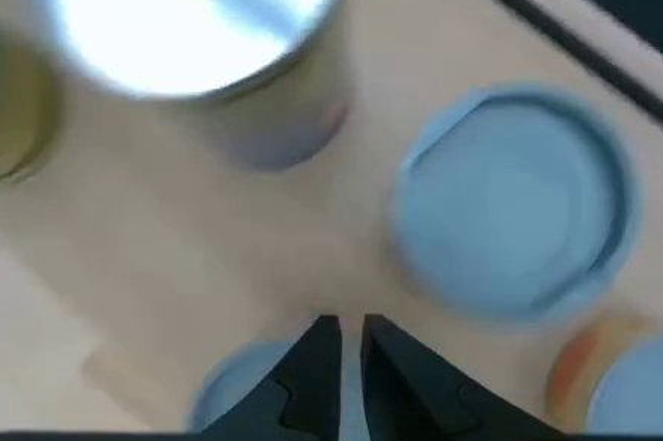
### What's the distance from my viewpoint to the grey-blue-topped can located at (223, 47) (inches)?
3.6

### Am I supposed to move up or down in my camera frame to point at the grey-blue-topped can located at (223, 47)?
up

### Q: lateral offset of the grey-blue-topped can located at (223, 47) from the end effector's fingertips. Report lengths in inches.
1.0 left

